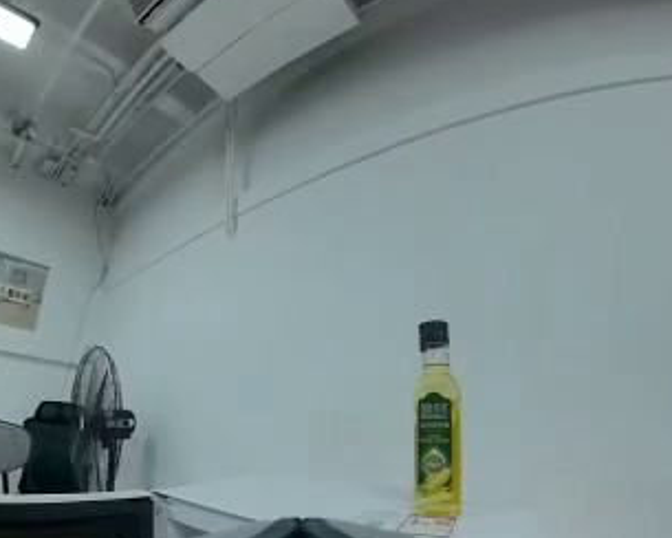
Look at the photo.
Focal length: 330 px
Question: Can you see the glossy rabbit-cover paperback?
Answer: Nope

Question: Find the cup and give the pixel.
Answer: I can't tell, because I don't see any cup.

Question: Taking depth into account, what's the distance between point column 247, row 378 and point column 20, row 512? Round it.
Answer: The distance of point column 247, row 378 from point column 20, row 512 is about 110cm.

Question: Is the distance from the camera to point column 402, row 259 smaller than the distance from the camera to point column 203, row 517?
Answer: Nope

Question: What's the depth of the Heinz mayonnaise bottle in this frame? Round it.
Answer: This photo doesn't show any Heinz mayonnaise bottle.

Question: Do you see an oil bottle anywhere?
Answer: Yep

